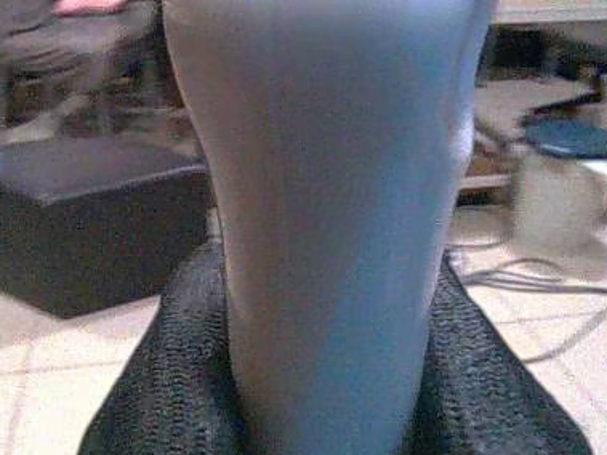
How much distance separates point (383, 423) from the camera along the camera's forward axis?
0.210 feet

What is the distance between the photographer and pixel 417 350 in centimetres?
6.4

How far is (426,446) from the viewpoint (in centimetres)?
6.8

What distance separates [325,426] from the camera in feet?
0.197

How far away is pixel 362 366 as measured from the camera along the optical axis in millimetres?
58

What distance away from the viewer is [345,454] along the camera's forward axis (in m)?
0.062

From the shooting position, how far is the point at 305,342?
0.059 m

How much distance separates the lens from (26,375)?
115.9 centimetres

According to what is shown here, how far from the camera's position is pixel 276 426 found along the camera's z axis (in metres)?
0.061

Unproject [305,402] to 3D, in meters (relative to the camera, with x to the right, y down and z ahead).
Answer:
(0.000, 0.016, 0.059)

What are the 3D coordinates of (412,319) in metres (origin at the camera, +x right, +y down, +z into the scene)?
(0.010, 0.008, 0.060)
